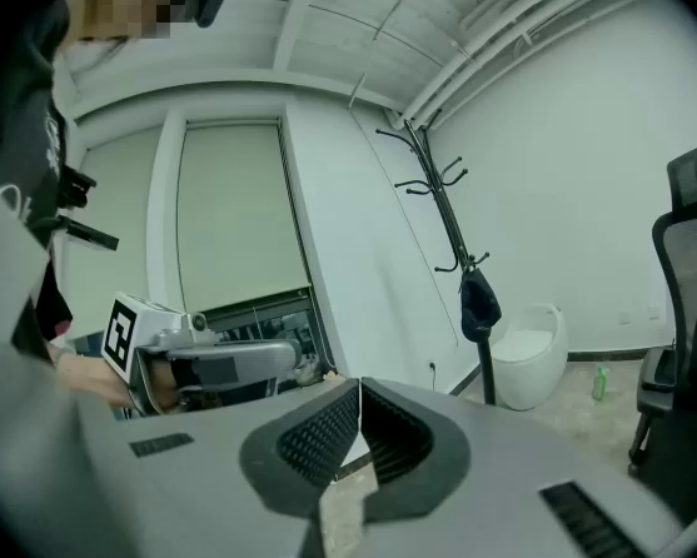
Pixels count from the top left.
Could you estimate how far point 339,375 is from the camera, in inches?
It's about 43.6in away.
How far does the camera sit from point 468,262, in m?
Estimated at 0.629m.
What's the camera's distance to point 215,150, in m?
About 1.099m.
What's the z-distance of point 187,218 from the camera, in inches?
The camera is 38.4in from point 187,218.
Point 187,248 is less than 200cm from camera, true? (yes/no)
yes
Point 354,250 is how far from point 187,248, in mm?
I'd say 1036mm.
